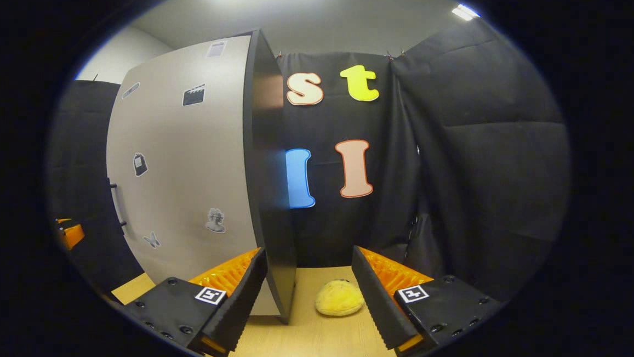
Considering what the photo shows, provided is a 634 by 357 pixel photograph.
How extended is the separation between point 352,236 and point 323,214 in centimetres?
20.1

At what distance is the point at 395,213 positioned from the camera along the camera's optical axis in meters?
0.776

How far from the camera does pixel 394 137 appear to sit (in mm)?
774

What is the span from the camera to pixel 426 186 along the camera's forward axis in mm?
676

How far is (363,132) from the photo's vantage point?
2.521ft

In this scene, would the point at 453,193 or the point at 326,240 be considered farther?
the point at 326,240

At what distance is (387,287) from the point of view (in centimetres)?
7.9

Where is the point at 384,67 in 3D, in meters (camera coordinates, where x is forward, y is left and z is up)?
(0.759, -0.402, 0.720)

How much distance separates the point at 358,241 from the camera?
31.71 inches

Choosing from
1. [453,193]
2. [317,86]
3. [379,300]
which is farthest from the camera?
[317,86]

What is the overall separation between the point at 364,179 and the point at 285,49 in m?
0.893

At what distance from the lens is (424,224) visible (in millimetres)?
679

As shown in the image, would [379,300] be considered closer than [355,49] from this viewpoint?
Yes

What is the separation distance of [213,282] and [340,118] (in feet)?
2.601

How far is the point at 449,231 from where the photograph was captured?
1.655ft

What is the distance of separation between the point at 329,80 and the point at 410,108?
42.5 centimetres

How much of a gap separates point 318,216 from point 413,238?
489 mm

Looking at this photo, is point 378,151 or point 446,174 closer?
point 446,174

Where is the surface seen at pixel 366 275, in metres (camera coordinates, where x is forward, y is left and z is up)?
(0.103, -0.036, -0.077)

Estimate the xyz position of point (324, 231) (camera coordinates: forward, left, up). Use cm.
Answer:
(77.9, -3.5, -27.6)

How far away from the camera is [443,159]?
549mm

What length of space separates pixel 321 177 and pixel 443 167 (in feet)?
1.687

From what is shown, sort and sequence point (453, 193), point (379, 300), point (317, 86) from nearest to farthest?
point (379, 300), point (453, 193), point (317, 86)
